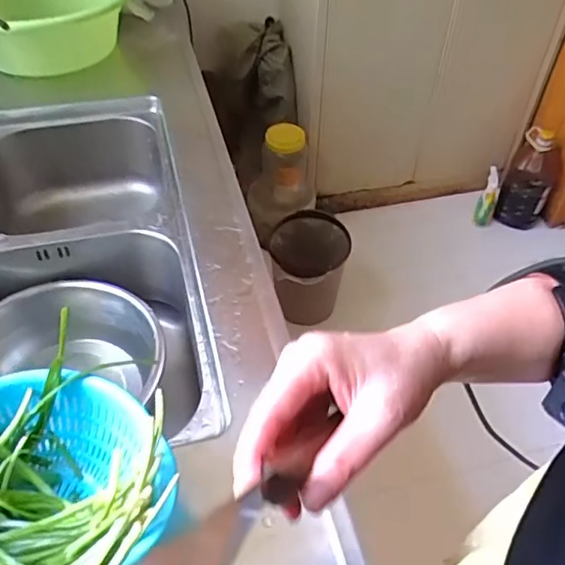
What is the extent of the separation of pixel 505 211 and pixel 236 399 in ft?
4.469

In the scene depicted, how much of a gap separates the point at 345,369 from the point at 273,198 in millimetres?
1322

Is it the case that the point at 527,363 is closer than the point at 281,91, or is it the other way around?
the point at 527,363

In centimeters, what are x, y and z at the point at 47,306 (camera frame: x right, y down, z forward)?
(-34.0, 3.4, 80.3)

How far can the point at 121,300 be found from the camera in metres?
0.826

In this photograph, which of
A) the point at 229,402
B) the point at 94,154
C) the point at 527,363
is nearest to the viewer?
the point at 527,363

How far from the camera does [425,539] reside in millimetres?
903

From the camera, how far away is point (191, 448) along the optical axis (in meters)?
0.560

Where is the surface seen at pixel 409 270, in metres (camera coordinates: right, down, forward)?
(0.430, -0.042, 1.878)

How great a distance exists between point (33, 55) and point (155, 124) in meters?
0.241

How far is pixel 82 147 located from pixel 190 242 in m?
0.395

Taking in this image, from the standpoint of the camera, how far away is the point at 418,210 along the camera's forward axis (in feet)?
6.016

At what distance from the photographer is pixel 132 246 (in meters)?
0.816

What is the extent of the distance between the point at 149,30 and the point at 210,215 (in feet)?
1.950

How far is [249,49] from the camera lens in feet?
5.210

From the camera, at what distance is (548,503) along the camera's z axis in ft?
1.253

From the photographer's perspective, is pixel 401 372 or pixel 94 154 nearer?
pixel 401 372

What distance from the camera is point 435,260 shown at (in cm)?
188.5

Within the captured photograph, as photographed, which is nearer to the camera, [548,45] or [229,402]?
[229,402]

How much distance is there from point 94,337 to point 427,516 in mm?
608

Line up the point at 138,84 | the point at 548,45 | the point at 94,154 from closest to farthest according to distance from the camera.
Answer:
1. the point at 94,154
2. the point at 138,84
3. the point at 548,45

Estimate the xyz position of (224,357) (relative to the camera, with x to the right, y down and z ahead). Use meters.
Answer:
(-0.067, 0.085, 0.636)

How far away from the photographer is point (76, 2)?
1.125 m
